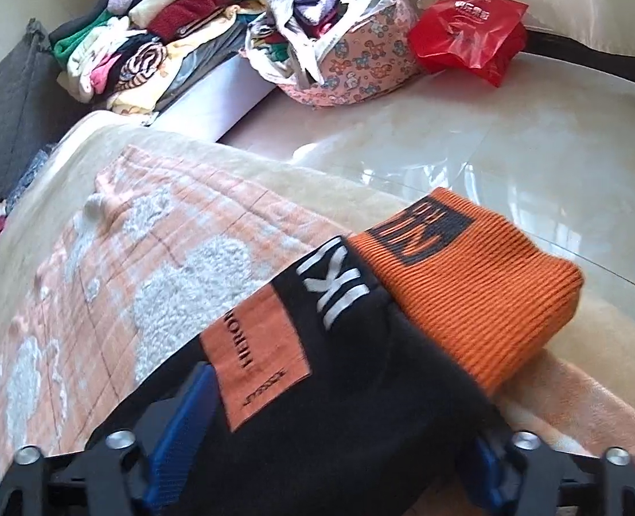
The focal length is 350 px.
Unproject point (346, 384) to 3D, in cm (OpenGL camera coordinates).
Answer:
(0.8, -3.8, -10.0)

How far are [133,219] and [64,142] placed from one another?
1122 mm

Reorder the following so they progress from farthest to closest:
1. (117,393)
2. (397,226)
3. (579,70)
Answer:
1. (579,70)
2. (117,393)
3. (397,226)

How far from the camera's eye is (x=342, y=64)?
92.5 cm

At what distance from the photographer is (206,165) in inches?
10.70

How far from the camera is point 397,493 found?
0.076 metres

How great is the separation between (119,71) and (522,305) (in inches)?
53.58

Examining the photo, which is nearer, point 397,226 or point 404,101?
point 397,226

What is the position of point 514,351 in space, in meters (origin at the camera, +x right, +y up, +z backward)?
(0.050, -0.023, -0.078)

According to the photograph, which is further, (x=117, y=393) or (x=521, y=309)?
(x=117, y=393)

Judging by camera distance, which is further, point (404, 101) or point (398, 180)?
point (404, 101)

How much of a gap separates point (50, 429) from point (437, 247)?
0.904 feet

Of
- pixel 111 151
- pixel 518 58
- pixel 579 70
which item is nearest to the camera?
pixel 111 151

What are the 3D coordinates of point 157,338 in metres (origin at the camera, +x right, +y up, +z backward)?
(-0.085, -0.042, -0.170)

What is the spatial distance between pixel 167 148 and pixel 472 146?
2.304 ft

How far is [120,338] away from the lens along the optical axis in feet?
0.611

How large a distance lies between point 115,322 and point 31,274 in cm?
35.3

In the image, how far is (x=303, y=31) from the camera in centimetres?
88.5

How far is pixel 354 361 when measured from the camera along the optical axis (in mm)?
102

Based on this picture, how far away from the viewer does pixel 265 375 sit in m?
0.118

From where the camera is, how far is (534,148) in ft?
2.278

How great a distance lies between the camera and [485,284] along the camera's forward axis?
0.311ft

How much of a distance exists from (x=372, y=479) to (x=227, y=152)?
0.884 ft
